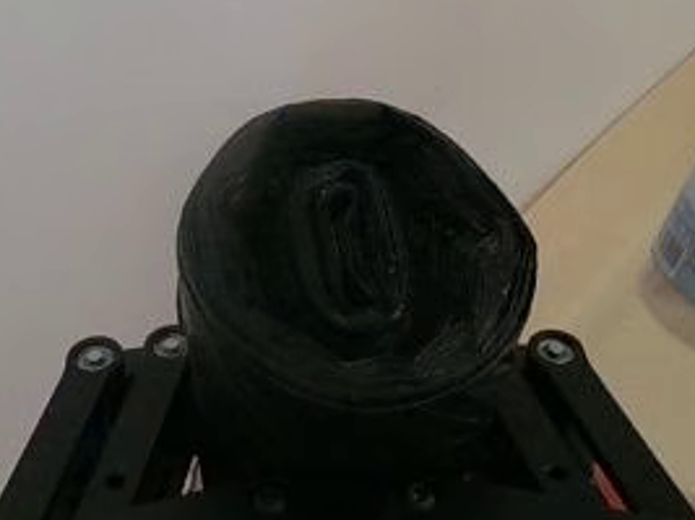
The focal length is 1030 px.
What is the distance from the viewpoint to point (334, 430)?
0.418 feet

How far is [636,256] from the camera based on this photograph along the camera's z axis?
0.603 meters

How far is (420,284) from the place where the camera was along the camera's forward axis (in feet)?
0.436

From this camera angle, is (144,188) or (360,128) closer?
(360,128)

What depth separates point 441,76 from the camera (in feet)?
1.477

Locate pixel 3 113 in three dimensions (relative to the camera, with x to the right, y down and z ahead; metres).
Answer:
(-0.095, -0.041, 0.275)

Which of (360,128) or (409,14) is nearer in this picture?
(360,128)

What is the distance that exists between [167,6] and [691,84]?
1.331 ft

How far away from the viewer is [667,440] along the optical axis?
0.501 metres

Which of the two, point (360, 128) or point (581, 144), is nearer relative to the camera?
point (360, 128)

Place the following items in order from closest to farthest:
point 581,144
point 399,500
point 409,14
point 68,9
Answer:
point 399,500 < point 68,9 < point 409,14 < point 581,144

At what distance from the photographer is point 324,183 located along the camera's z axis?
13.7 cm

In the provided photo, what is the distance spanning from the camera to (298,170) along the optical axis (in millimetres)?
137

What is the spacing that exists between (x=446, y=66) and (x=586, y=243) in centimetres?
16.8

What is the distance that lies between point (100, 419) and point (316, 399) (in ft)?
0.122

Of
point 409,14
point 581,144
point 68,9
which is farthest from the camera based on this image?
point 581,144

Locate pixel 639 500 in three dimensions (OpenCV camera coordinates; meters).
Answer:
(0.038, 0.031, 0.139)

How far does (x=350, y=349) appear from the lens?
0.130 m

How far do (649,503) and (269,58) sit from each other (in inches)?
9.85

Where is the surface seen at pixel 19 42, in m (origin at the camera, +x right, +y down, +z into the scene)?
(-0.090, -0.060, 0.272)

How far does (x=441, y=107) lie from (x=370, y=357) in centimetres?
34.0

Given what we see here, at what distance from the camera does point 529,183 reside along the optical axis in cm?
53.3
